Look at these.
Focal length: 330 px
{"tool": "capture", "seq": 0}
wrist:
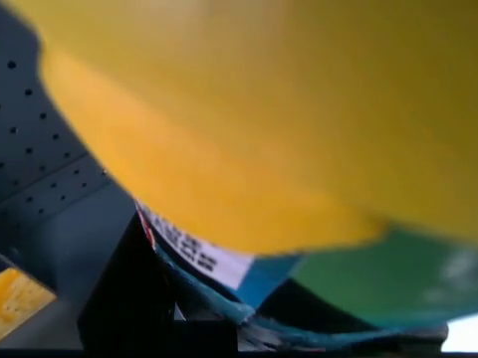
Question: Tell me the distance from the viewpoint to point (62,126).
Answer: About 26.5 cm from the camera.

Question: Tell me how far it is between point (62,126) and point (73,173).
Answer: 5.8 cm

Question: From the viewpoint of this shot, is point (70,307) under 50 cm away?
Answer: Yes

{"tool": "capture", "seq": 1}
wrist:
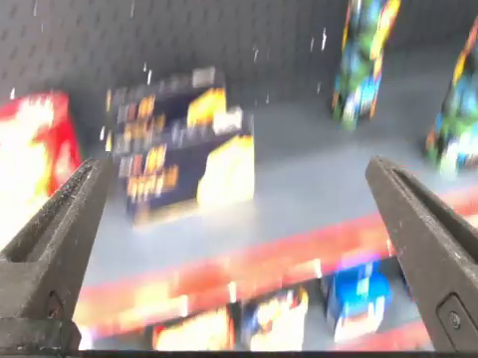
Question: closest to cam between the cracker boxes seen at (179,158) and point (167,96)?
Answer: The cracker boxes seen at (179,158), I think.

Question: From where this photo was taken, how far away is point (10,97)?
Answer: 44.6 cm.

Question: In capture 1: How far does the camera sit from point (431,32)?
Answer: Depth: 57.3 cm.

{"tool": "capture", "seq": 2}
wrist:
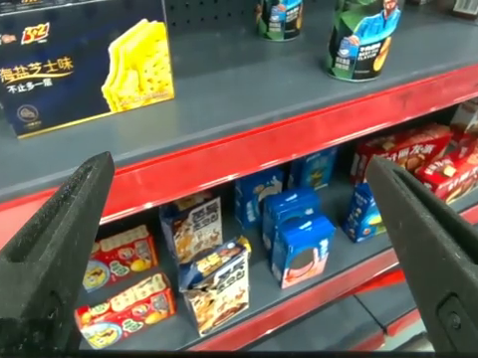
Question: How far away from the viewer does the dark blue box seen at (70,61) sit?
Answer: That's 26.3 cm.

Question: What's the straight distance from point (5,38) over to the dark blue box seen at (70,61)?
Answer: The distance is about 4.8 cm.

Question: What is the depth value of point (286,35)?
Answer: That's 46.9 cm.

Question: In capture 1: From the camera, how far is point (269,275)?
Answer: Roughly 33.8 cm from the viewpoint.

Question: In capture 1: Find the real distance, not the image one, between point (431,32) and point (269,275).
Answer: 51.3 cm or so.

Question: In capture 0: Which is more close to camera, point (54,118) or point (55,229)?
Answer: That would be point (54,118).

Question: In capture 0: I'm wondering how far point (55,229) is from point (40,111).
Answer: approx 12.8 cm

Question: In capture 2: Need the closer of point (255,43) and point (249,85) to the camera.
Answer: Point (249,85) is closest.

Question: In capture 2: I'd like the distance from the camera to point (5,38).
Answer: I'd estimate 23.3 cm.

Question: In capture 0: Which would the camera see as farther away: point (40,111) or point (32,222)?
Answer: Point (32,222), I'd say.

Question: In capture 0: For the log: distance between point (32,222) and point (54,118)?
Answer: About 11.4 cm, straight-line.

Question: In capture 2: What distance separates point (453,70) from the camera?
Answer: Close to 38.3 cm.

